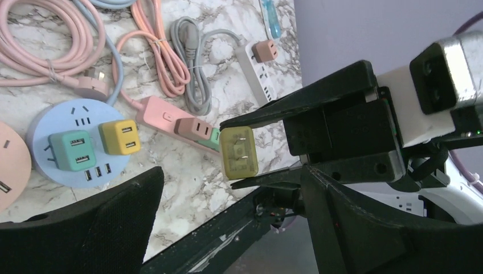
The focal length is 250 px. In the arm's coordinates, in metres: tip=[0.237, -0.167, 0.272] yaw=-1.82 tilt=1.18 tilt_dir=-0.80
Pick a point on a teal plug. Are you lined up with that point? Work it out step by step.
Teal plug: at (71, 145)
Spot straight below the gripper: (98, 161)
Error right in the picture ≈ -0.025 m
Error up in the picture ≈ 0.017 m
Picture right, in the arm's axes = (cos(yaw), sin(yaw)) = (cos(-1.82), sin(-1.82)) = (-0.247, -0.969)
Picture up, in the arm's axes = (-sin(yaw), cos(yaw)) = (0.969, -0.247)
Move = error right * picture right + error up * picture up = -0.025 * (-0.247, -0.969) + 0.017 * (0.969, -0.247) = (0.023, 0.020) m
Target = tip + move = (0.237, -0.167) + (0.023, 0.020) = (0.260, -0.147) m
Distance to move = sqrt(0.023^2 + 0.020^2) = 0.030 m
Lined up (within 0.02 m)? 0.030 >= 0.02, so no
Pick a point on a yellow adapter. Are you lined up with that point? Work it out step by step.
Yellow adapter: at (121, 142)
Spot straight below the gripper: (98, 161)
Error right in the picture ≈ 0.025 m
Error up in the picture ≈ 0.021 m
Picture right, in the arm's axes = (cos(yaw), sin(yaw)) = (cos(-1.82), sin(-1.82)) = (-0.247, -0.969)
Picture up, in the arm's axes = (-sin(yaw), cos(yaw)) = (0.969, -0.247)
Move = error right * picture right + error up * picture up = 0.025 * (-0.247, -0.969) + 0.021 * (0.969, -0.247) = (0.014, -0.029) m
Target = tip + move = (0.237, -0.167) + (0.014, -0.029) = (0.251, -0.196) m
Distance to move = sqrt(0.014^2 + (-0.029)^2) = 0.032 m
Lined up (within 0.02 m)? 0.032 >= 0.02, so no
